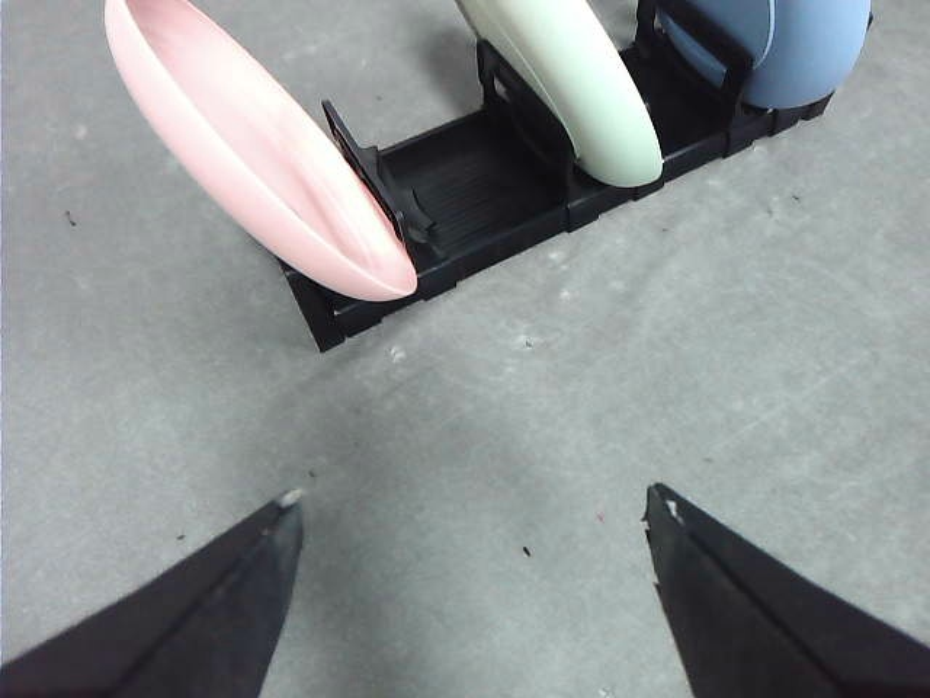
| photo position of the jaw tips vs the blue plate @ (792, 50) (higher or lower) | Lower. |
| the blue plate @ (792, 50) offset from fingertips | Right: 184 mm, then up: 99 mm, then forward: 319 mm. |
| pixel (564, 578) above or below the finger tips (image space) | Below. |
